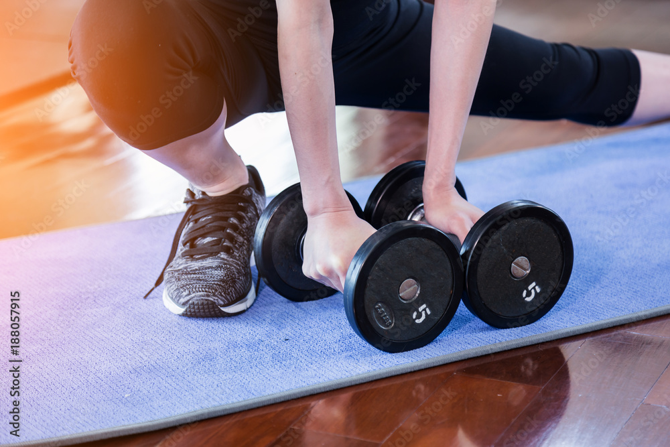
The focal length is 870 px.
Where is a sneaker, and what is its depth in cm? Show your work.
Location: (214, 252)
Opposite edges: (191, 316), (248, 166)
Span in the image = √((248 − 191)² + (316 − 166)²) = 160 px
Actual span ≈ 19.0 cm
Depth = focal length × actual span / span in the image = 870 × 19.0 / 160 = 103.3 cm
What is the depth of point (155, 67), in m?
0.975
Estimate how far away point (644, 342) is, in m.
0.902
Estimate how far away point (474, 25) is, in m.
0.931
